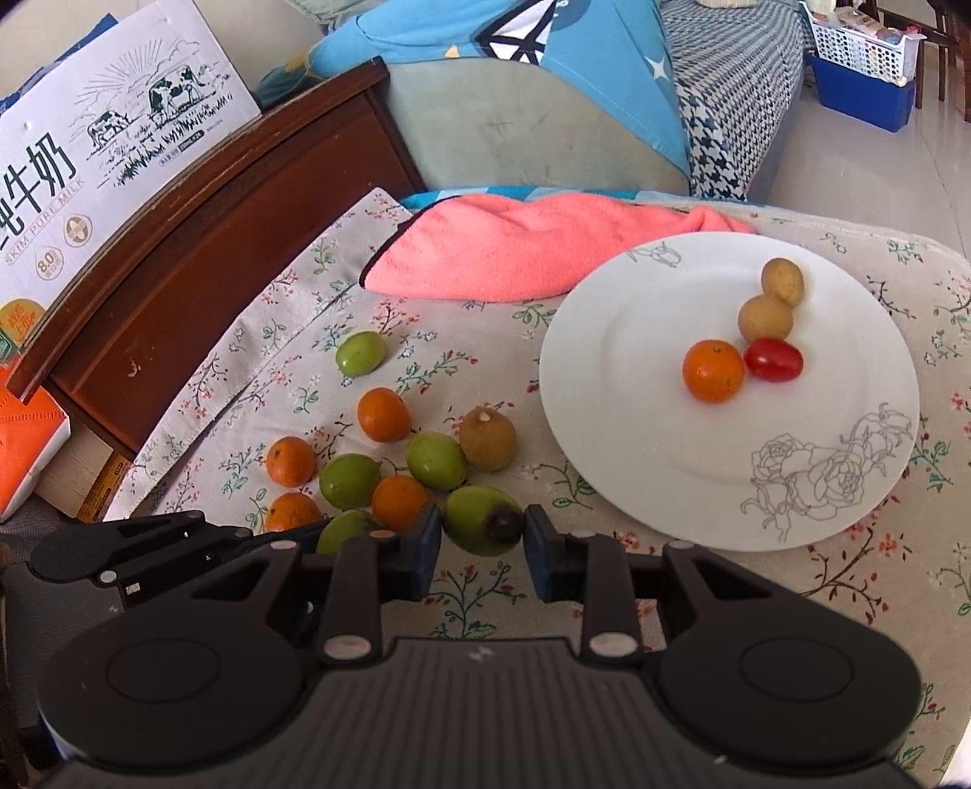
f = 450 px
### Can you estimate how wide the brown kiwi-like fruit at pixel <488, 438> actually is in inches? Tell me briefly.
1.1 in, roughly.

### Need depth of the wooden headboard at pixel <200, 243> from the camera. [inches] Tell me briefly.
The wooden headboard at pixel <200, 243> sits about 13.4 in away.

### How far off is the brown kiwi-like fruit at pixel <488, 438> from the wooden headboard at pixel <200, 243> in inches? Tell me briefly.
About 13.3 in apart.

